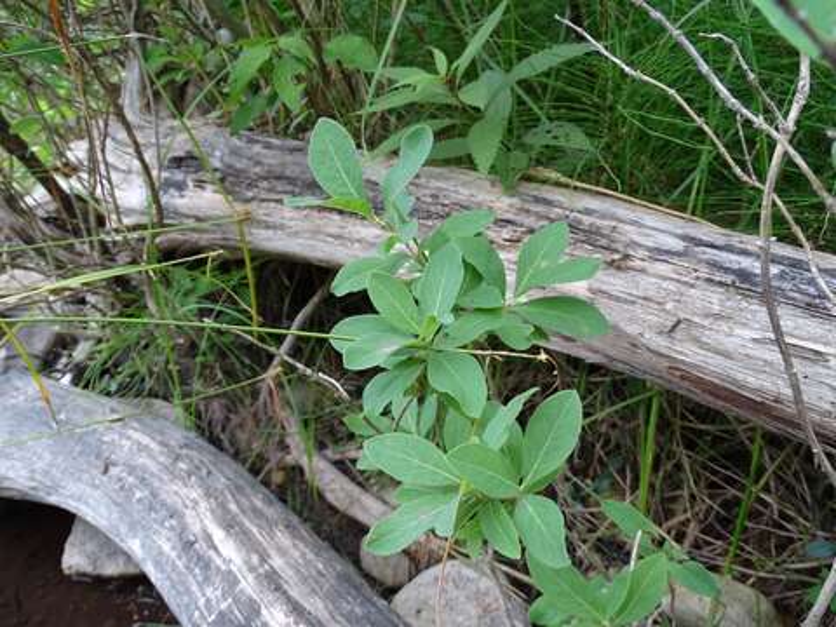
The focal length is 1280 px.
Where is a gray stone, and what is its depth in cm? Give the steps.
Location: (94, 554)
Endpoints: (67, 542), (141, 573)
Span in pixels = √((141 − 67)² + (573 − 542)²) = 80 px
True span ≈ 9.9 cm
Depth = focal length × true span / span in pixels = 1280 × 9.9 / 80 = 158.4 cm
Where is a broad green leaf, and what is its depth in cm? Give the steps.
Location: (551, 436)
Endpoints: (526, 488), (572, 391)
Span in pixels = √((572 − 526)² + (488 − 391)²) = 107 px
True span ≈ 8.2 cm
Depth = focal length × true span / span in pixels = 1280 × 8.2 / 107 = 98.1 cm
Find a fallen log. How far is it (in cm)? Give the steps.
Location: (640, 277)
Endpoints: (80, 157), (833, 345)
Span in pixels = √((833 − 80)² + (345 − 157)²) = 776 px
True span ≈ 75.5 cm
Depth = focal length × true span / span in pixels = 1280 × 75.5 / 776 = 124.5 cm
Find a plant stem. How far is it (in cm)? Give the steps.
Location: (648, 450)
Endpoints: (641, 512), (655, 391)
Span in pixels = √((655 − 641)² + (512 − 391)²) = 122 px
True span ≈ 12.9 cm
Depth = focal length × true span / span in pixels = 1280 × 12.9 / 122 = 135.3 cm
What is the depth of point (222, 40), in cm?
164.2
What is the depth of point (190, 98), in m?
1.78
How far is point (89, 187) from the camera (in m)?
1.61
